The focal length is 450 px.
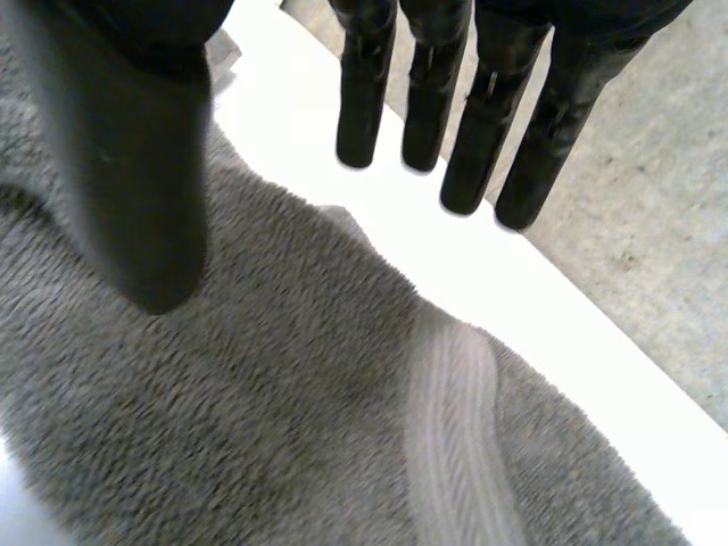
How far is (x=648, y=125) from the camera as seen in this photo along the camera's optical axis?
0.57 m

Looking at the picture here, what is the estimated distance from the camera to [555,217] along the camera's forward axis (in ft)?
2.11

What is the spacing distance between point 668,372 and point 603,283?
0.14m

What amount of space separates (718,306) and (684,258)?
0.225 feet

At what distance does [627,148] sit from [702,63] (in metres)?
0.12

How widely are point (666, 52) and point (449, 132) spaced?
0.961ft

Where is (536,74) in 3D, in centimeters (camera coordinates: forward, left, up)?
(64.0, -25.3, 28.0)

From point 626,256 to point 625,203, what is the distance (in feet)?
0.23

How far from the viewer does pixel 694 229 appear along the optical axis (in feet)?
1.81

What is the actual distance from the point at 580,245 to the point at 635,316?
0.12 meters

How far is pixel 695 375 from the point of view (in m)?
0.57

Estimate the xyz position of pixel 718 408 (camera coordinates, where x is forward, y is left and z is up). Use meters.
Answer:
(0.556, -0.449, -0.175)

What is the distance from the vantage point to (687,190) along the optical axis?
552 mm

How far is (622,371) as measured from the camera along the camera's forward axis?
51.2 cm

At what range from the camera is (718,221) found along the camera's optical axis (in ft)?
1.76

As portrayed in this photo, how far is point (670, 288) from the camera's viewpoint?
1.877 feet

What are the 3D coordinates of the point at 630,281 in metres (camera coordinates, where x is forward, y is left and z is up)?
(0.597, -0.363, -0.016)

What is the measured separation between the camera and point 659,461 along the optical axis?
0.42 metres
